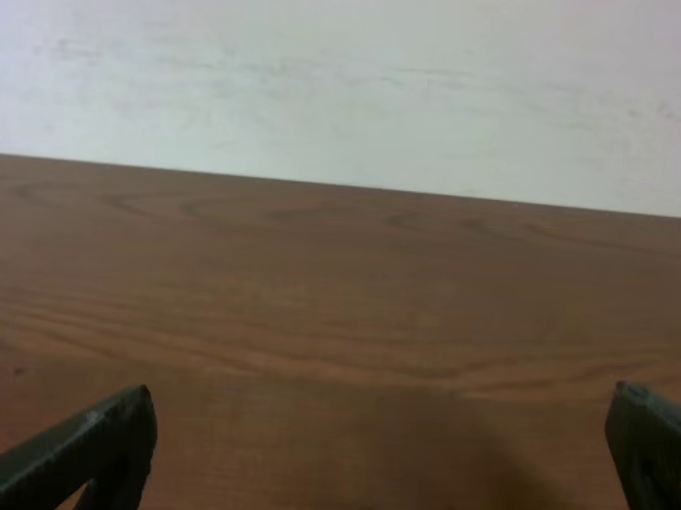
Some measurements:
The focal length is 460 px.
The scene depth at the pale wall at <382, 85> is 541 mm.
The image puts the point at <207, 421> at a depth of 293 mm.
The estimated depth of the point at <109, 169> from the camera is 628 mm.
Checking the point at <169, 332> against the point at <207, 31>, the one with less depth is the point at <169, 332>.
